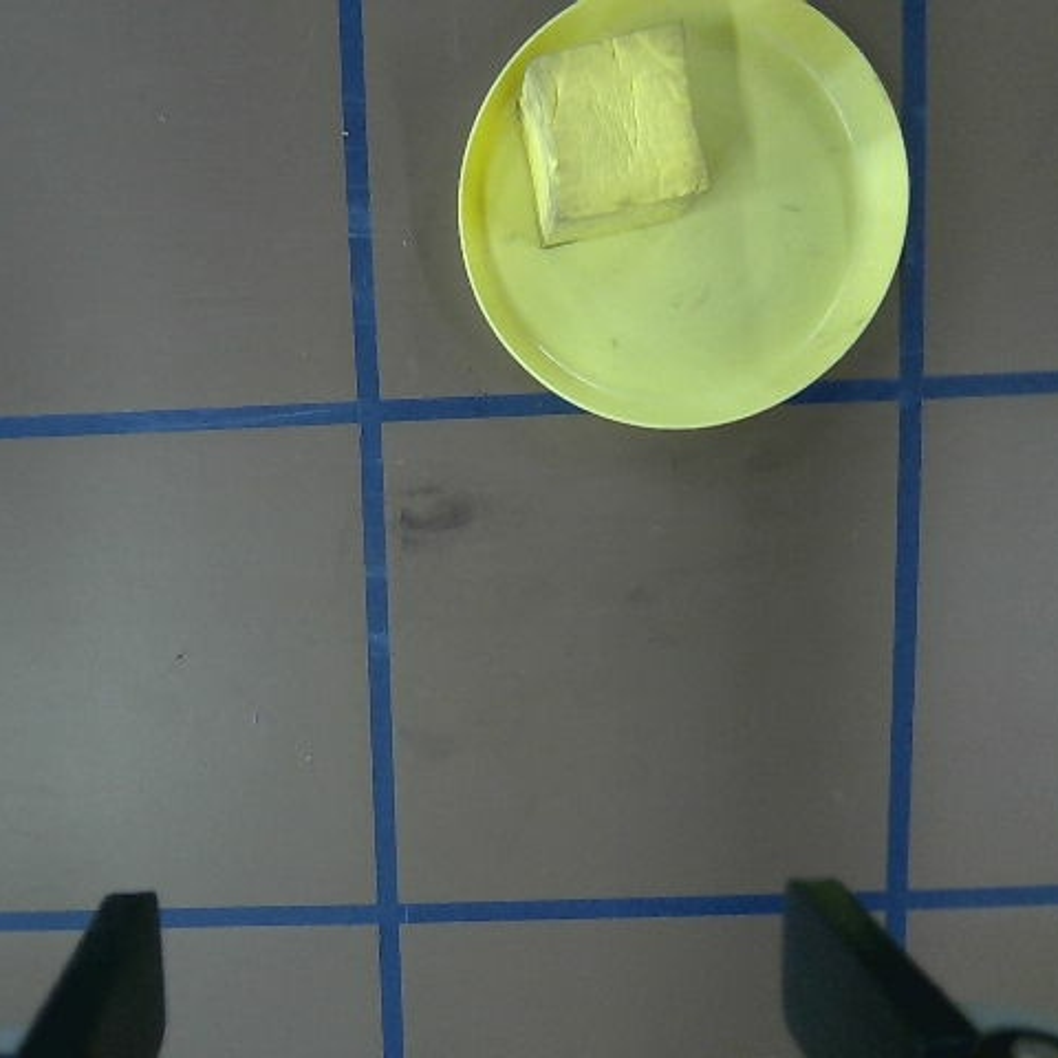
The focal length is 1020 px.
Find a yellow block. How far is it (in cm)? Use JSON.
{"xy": [620, 131], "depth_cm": 42.1}
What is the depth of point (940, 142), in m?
0.429
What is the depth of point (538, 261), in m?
0.437
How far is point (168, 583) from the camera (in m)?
0.467
